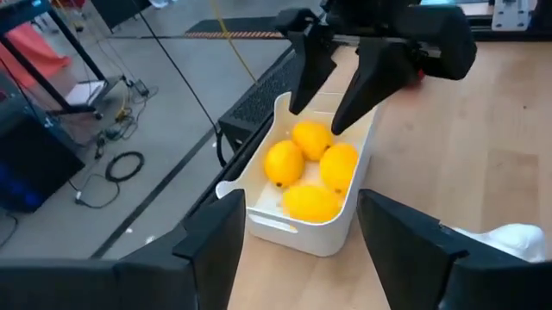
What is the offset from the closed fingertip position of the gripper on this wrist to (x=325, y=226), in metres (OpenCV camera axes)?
(0.031, 0.042, 0.135)

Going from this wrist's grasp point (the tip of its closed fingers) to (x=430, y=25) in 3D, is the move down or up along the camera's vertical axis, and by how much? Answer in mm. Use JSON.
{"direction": "up", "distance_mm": 102}

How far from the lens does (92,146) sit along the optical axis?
2.203 meters

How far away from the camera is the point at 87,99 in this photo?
8.007ft

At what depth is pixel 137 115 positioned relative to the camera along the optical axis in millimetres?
2395

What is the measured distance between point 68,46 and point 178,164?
3.021m

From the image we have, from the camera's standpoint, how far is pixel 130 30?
422.9 cm

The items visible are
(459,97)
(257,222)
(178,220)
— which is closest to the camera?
(257,222)

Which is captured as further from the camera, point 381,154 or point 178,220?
point 178,220

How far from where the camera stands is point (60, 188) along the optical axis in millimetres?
1928

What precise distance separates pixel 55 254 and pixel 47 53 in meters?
2.911

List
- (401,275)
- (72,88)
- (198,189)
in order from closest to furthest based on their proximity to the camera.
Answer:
(401,275) < (198,189) < (72,88)

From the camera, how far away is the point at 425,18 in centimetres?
17.6

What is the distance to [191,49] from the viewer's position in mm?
3157

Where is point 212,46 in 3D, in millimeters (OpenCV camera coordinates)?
(-724, -1224, 3070)

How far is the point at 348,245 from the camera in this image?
0.306m

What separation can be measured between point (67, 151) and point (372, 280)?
7.497 feet

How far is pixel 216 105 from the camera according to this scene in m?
2.209

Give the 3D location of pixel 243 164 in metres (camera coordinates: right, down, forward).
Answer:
(-0.052, 0.009, 0.420)

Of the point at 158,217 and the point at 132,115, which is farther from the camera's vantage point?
the point at 132,115

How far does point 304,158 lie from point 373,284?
18.3 centimetres

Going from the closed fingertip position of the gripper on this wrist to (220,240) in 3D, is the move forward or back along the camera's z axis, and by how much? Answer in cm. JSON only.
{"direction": "back", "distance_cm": 3.5}

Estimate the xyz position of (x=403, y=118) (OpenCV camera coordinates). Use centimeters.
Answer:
(19.0, -6.0, 42.5)

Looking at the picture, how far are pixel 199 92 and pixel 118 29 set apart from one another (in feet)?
9.893

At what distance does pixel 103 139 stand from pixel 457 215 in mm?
2521

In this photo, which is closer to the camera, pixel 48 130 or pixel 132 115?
pixel 48 130

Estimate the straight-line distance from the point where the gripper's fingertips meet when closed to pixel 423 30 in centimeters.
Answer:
14.4
